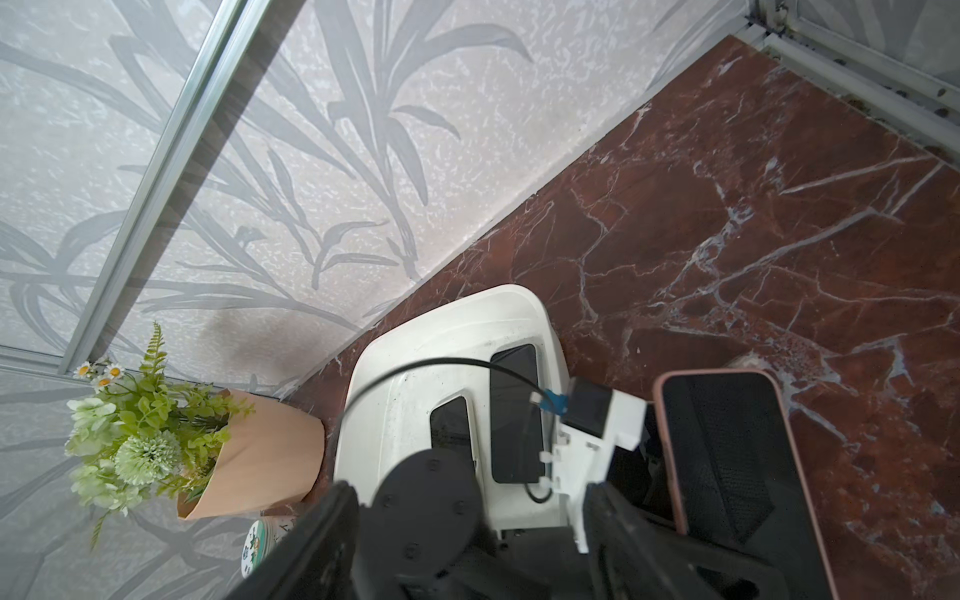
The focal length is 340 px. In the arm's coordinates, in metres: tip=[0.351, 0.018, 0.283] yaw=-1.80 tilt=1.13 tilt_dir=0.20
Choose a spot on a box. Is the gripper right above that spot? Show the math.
Box: at (447, 321)
Where the gripper would land: (697, 501)
Error right in the picture ≈ -0.229 m
Error up in the picture ≈ 0.201 m
Picture right, in the arm's axes = (cos(yaw), sin(yaw)) = (cos(-1.80), sin(-1.80)) = (-0.227, -0.974)
Picture up, in the arm's axes = (-sin(yaw), cos(yaw)) = (0.974, -0.227)
Move = error right × picture right + error up × picture up = -0.229 × (-0.227, -0.974) + 0.201 × (0.974, -0.227) = (0.248, 0.177) m
New position = tip + move = (0.351, 0.018) + (0.248, 0.177) = (0.599, 0.195) m
Length of the move = √(0.248² + 0.177²) = 0.305 m
Lined up (within 0.02 m)? 0.305 ≥ 0.02, so no
